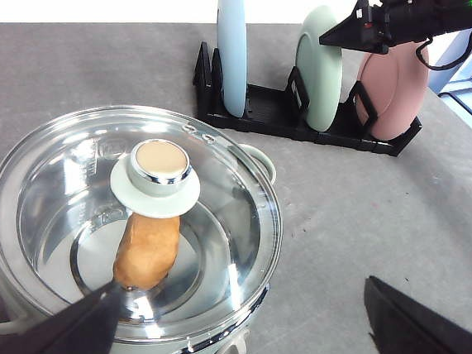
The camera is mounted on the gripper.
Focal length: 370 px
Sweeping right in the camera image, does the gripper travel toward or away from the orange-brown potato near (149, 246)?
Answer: Away from
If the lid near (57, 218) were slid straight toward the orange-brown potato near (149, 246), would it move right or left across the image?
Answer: Right
